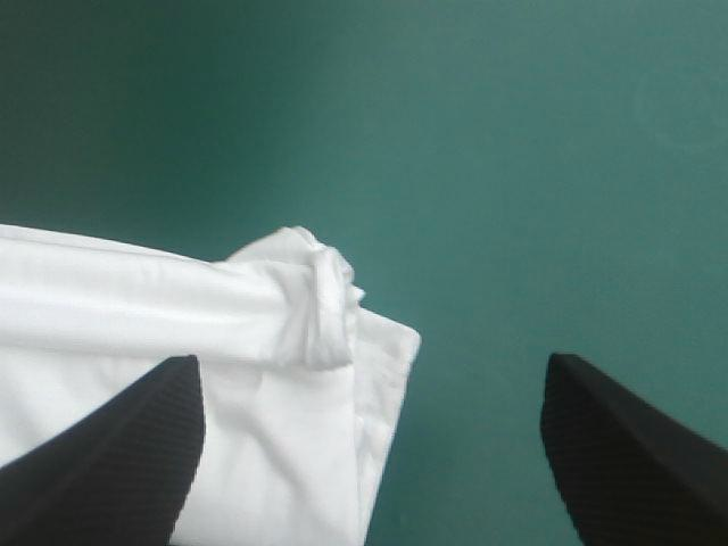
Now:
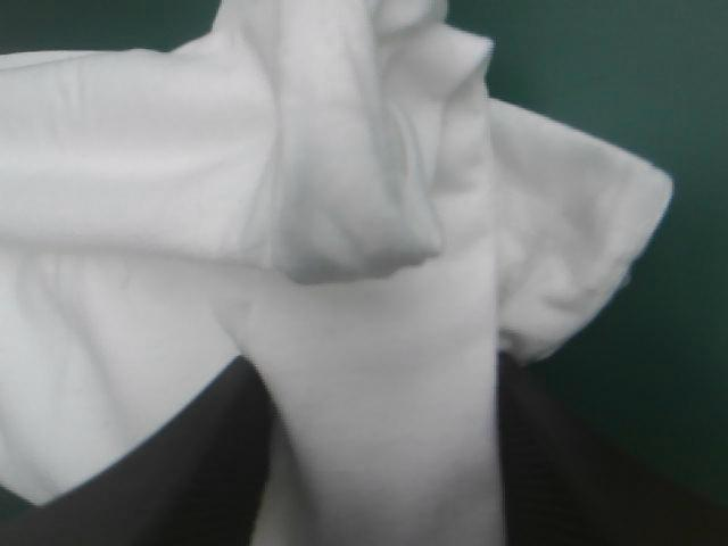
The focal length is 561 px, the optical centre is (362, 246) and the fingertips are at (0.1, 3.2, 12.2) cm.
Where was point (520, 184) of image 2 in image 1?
[366, 340]
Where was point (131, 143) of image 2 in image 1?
[193, 307]
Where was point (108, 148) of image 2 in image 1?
[180, 308]
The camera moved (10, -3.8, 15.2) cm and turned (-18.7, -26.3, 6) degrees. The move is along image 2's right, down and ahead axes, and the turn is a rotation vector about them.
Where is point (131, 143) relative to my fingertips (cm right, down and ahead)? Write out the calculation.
In image 1: (193, 307)
Lens distortion: small
Corrected for the turn = (193, 307) rotated by (18.7, 26.3, -6) degrees = (455, 123)
Shift in x = 455 - 131 = 324 px
Pixels from centre = 455 - 362 = 93 px
Depth = (focal length × move right - pixels from centre × move ahead) / shift = (561 × 10 - 93 × 15.2) / 324 = (5610 - 1413.6) / 324 = 4196.4 / 324 = 13.0 cm
Right of the camera = (x - centre x) × depth / focal length = (131 - 362) × 13.0 / 561 = -5.4 cm
Down from the camera = (y - centre y) × depth / focal length = (143 - 246) × 13.0 / 561 = -2.4 cm
Offset = (right, down, depth) - fingertips = (-5.4, -2.4, 13.0) - (0.1, 3.2, 12.2) = (-5.5, -5.6, 0.8) cm
Would closing now pinch that exact spot? no
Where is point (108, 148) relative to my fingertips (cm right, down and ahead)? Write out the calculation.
In image 1: (180, 308)
Lens distortion: small
Corrected for the turn = (180, 308) rotated by (18.7, 26.3, -6) degrees = (443, 126)
Shift in x = 443 - 108 = 335 px
Pixels from centre = 443 - 362 = 81 px
Depth = (focal length × move right - pixels from centre × move ahead) / shift = (561 × 10 - 81 × 15.2) / 335 = (5610 - 1231.2) / 335 = 4378.8 / 335 = 13.1 cm
Right of the camera = (x - centre x) × depth / focal length = (108 - 362) × 13.1 / 561 = -5.9 cm
Down from the camera = (y - centre y) × depth / focal length = (148 - 246) × 13.1 / 561 = -2.3 cm
Offset = (right, down, depth) - fingertips = (-5.9, -2.3, 13.1) - (0.1, 3.2, 12.2) = (-6.0, -5.5, 0.9) cm
Would closing now pinch that exact spot? no
